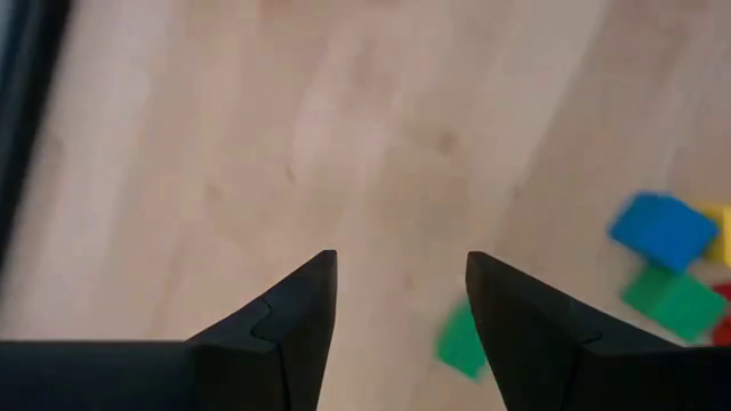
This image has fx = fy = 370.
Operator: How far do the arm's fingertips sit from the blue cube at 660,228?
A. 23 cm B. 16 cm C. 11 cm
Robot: B.
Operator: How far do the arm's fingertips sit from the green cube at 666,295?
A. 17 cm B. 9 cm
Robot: A.
